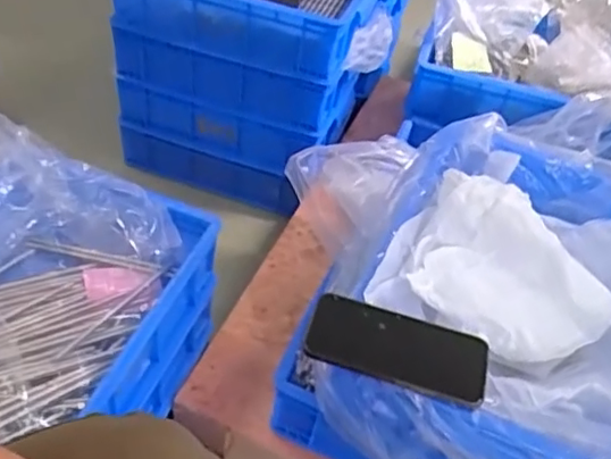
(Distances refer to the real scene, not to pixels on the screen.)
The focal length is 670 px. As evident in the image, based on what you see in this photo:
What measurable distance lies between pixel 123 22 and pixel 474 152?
0.669 meters

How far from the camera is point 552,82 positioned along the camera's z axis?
3.622 feet

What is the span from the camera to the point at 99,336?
29.75 inches

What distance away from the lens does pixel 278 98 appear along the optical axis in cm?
110.4

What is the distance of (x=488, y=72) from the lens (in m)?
1.123

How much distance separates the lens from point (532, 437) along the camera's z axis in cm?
57.8

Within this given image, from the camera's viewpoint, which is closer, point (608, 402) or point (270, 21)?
point (608, 402)

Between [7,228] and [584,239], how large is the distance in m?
0.685

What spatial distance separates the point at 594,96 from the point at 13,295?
86.5cm

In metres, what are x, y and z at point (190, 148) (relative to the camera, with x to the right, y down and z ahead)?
(-0.220, -0.154, 1.248)

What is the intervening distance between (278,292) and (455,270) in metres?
0.370

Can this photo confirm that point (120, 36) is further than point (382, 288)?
Yes

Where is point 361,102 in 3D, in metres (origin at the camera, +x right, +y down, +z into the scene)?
(0.112, -0.257, 1.370)

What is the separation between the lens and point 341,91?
3.776ft

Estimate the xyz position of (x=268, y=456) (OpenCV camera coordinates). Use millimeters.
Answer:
(-48, 289, 845)

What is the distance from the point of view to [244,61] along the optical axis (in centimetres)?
107.8

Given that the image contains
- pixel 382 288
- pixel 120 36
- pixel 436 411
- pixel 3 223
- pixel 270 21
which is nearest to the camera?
pixel 436 411

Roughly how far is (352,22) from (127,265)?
50.9cm

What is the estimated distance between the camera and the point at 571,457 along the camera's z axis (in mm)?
573

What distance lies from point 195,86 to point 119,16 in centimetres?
17.4

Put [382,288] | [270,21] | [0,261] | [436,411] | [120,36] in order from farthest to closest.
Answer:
[120,36] > [270,21] > [0,261] > [382,288] > [436,411]

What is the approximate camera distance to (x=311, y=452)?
2.712 ft
